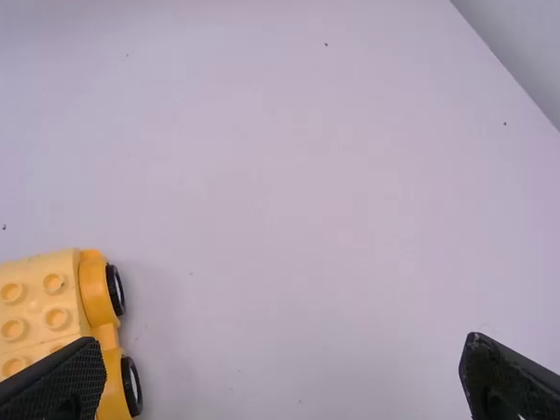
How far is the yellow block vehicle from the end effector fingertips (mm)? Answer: 120 millimeters
